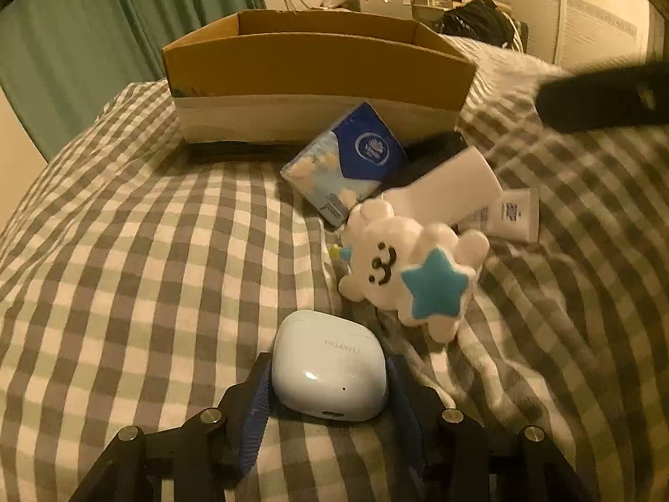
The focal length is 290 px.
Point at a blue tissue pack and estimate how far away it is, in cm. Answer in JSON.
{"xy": [345, 164], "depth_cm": 16.8}
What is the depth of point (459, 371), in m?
0.111
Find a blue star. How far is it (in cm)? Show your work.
Location: (436, 286)
Opposite edges: (428, 253), (444, 315)
Size in the image = sqrt((444 - 428)^2 + (315 - 253)^2) = 64 px
Real size: about 2.5 cm
Distance from the camera = focal length * real size / size in the image = 290 * 2.5 / 64 = 11.3 cm
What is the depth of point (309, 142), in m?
0.195
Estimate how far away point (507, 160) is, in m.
0.154
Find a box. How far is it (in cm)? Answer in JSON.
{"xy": [256, 75], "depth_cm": 14.6}
